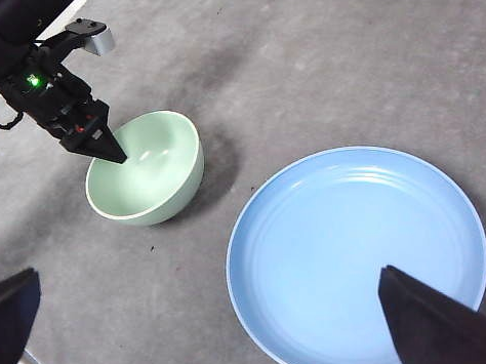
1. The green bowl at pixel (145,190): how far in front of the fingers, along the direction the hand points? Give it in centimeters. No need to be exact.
Approximately 37 centimeters.
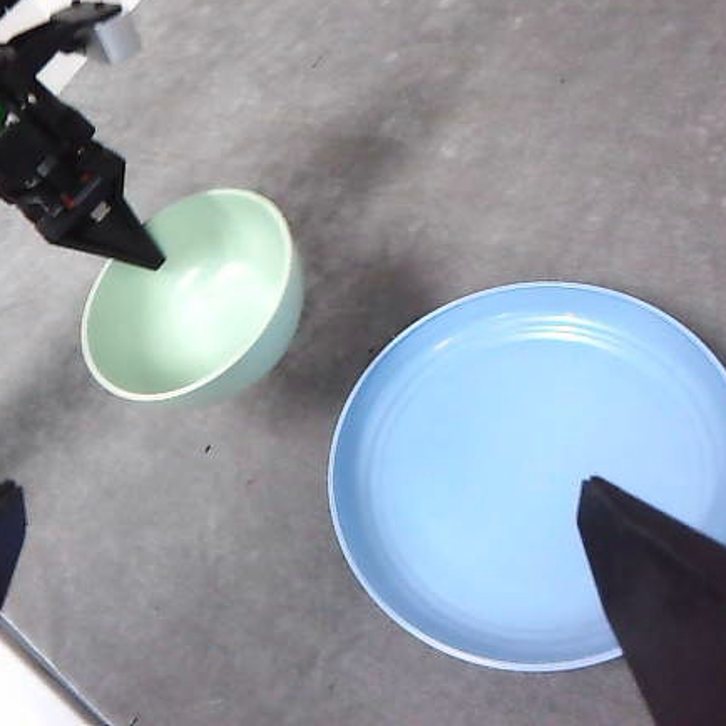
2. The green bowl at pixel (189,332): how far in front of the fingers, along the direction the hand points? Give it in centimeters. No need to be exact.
Approximately 32 centimeters.
